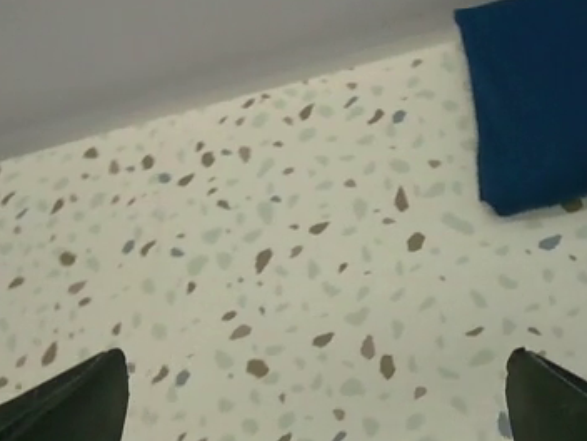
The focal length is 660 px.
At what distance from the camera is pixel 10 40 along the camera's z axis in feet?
2.20

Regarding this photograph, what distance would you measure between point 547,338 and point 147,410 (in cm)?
34.3

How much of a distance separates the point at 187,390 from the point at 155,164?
0.827 feet

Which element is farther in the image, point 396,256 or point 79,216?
point 79,216

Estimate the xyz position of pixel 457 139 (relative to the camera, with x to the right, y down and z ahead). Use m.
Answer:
(0.150, -0.073, 0.601)

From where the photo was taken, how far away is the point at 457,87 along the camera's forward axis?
0.63 meters

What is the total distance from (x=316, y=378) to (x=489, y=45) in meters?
0.33

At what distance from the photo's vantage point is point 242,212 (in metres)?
0.64

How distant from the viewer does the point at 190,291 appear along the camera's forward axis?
614 millimetres

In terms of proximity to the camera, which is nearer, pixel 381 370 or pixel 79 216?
pixel 381 370

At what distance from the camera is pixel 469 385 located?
1.614ft

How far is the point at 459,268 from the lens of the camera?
540 millimetres

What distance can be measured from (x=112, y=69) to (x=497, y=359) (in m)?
0.48

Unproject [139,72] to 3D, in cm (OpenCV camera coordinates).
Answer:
(-16.1, -15.3, 71.2)

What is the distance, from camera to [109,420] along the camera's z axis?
0.13 m

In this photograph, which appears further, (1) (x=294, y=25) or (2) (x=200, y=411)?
(1) (x=294, y=25)

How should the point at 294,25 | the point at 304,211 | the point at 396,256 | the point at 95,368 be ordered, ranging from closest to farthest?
the point at 95,368 → the point at 396,256 → the point at 304,211 → the point at 294,25

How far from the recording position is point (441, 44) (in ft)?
2.16

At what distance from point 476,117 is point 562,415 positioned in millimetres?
489

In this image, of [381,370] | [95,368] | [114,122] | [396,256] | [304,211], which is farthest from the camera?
[114,122]

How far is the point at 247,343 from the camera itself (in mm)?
570

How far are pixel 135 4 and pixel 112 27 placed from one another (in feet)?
0.13

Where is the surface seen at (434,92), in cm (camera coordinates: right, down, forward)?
(13.4, -12.0, 63.3)
